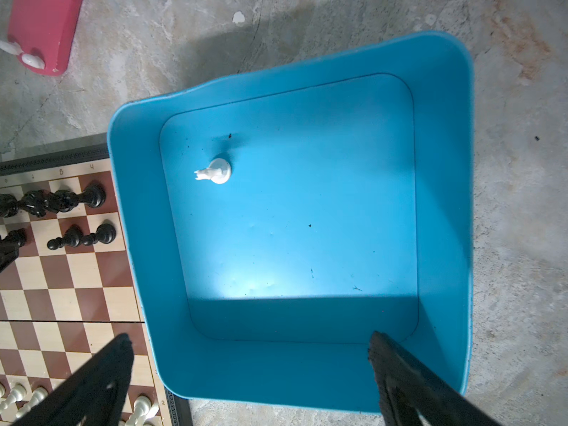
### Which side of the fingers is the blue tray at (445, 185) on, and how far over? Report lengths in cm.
10.5 centimetres right

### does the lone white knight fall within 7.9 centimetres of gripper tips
no

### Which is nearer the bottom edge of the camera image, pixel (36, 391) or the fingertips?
pixel (36, 391)

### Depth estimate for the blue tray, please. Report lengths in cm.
12.7 centimetres

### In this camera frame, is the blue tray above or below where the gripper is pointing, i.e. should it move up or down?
up

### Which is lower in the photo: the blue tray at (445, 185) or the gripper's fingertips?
the gripper's fingertips

